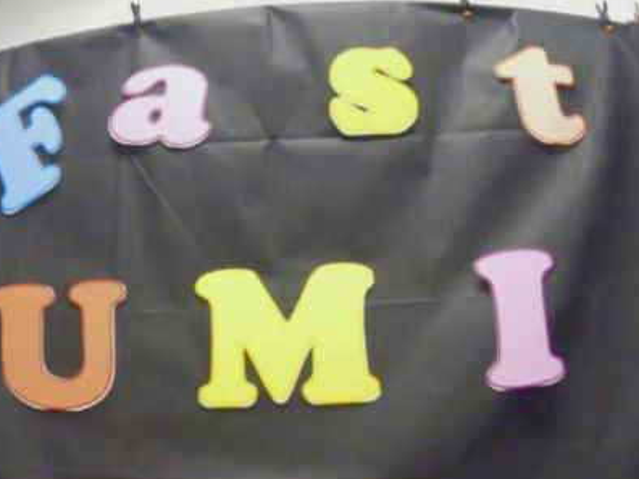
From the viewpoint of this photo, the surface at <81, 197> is 1.08 m away.
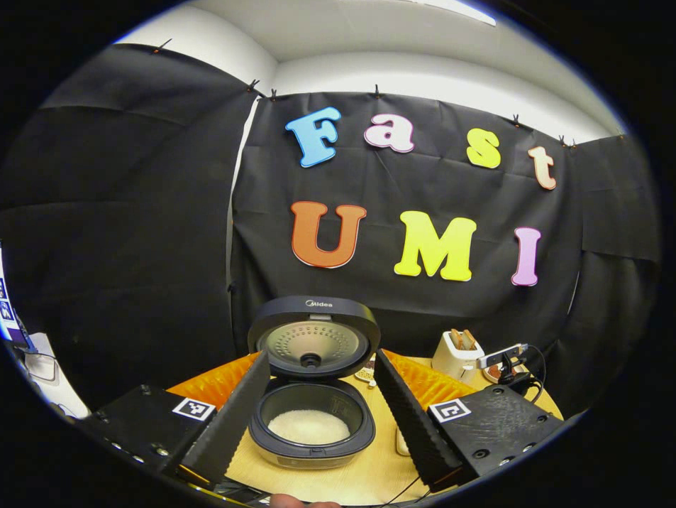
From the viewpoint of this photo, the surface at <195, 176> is 0.73 m away.
